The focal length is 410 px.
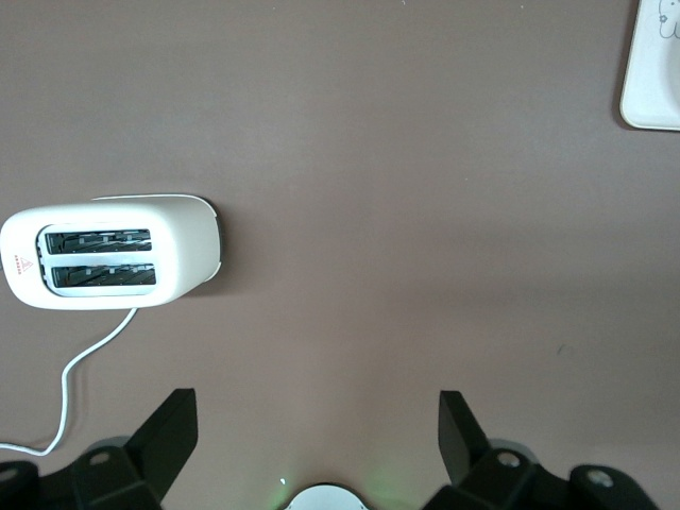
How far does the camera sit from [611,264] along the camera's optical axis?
0.62 meters

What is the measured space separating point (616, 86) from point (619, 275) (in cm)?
27.7

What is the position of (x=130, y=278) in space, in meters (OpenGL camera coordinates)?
(-0.271, -0.025, -0.520)

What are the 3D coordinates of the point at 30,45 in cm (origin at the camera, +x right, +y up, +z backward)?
(-44.8, 30.7, -58.6)

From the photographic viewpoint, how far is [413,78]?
58.3 centimetres

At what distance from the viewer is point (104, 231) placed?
0.48 m

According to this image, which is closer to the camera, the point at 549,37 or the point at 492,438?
the point at 549,37

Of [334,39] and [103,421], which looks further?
[103,421]

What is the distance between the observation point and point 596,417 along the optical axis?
671 mm

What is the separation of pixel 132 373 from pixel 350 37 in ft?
2.04

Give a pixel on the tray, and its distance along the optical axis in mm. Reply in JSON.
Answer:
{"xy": [650, 75], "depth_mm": 568}

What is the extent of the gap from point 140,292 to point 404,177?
389 mm

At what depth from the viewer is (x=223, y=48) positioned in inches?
22.85

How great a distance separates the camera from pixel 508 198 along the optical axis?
611 mm

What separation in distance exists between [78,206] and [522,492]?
1.760ft

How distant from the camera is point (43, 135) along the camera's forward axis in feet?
2.00

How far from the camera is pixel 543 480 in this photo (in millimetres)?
103

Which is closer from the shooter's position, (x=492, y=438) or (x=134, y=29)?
(x=134, y=29)
